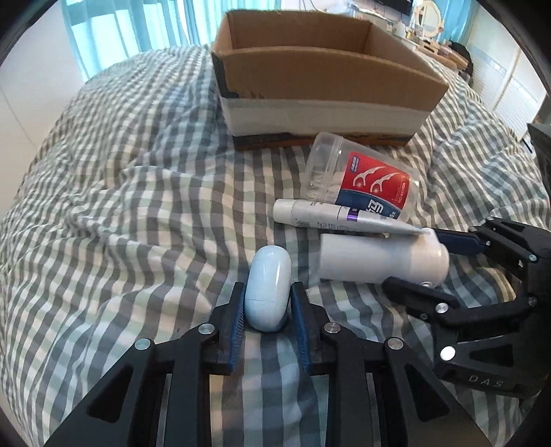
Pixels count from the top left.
Verify: the checked bedspread near (120, 206) has smaller depth from the camera than the open cardboard box near (320, 86).
Answer:
No.
Verify: the point at (287, 211) has smaller depth from the camera than the point at (358, 318).
Answer:
No.
Verify: the point at (255, 145) has smaller depth from the camera than the pale blue oval case near (269, 285).
Answer:
No.
Verify: the point at (245, 311) has smaller depth from the camera than the point at (367, 159).
Answer:
Yes.
Where along the depth axis is the point at (345, 205), counting from the camera, in mm?
Answer:
142 mm.
